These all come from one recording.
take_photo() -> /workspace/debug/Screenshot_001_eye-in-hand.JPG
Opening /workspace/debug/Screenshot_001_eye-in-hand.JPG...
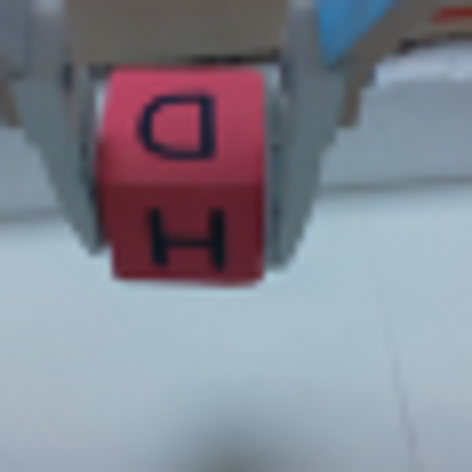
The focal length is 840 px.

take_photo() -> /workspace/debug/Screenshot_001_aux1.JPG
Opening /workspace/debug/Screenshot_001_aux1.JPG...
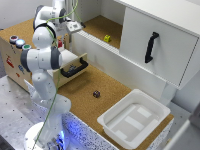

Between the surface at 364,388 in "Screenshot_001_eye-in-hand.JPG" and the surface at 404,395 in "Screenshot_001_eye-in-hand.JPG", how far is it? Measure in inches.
Roughly 0.5 inches in a straight line.

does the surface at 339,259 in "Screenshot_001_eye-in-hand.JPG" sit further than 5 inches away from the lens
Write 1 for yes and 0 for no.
1

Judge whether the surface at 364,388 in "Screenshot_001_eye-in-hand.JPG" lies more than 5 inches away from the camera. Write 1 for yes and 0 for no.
1

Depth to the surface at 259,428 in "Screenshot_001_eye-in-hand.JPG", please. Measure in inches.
Depth: 11.0 inches.

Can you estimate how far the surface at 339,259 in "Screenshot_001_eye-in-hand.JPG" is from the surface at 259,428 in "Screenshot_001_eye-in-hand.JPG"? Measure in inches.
That's roughly 2.9 inches.

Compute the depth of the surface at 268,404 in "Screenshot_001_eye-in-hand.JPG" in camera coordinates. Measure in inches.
The camera is 11.2 inches from the surface at 268,404 in "Screenshot_001_eye-in-hand.JPG".

